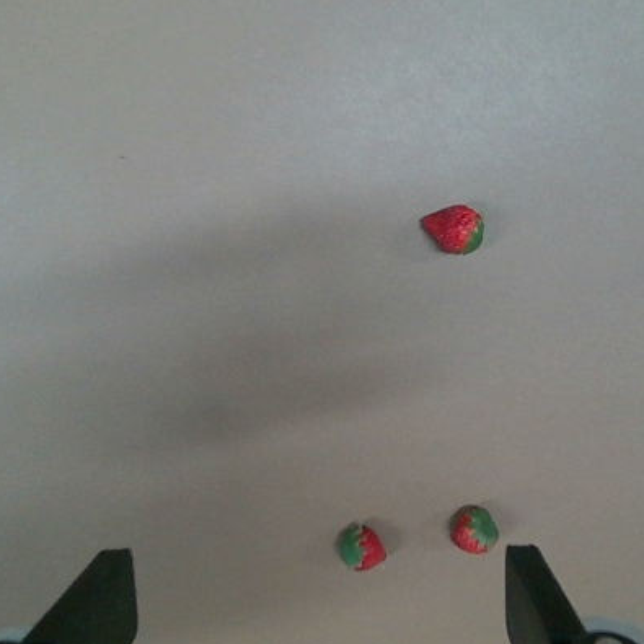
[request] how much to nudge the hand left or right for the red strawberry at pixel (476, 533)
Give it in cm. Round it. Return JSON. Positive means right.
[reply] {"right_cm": 10}
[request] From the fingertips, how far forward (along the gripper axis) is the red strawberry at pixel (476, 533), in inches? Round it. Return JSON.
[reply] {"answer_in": 11}
